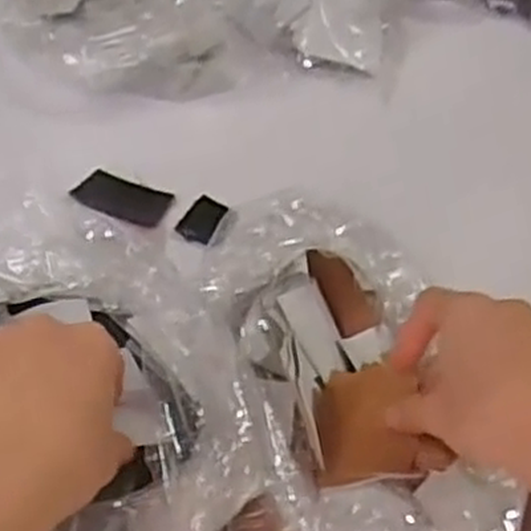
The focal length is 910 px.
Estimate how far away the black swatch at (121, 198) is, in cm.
61.8
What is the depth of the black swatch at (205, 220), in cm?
61.6
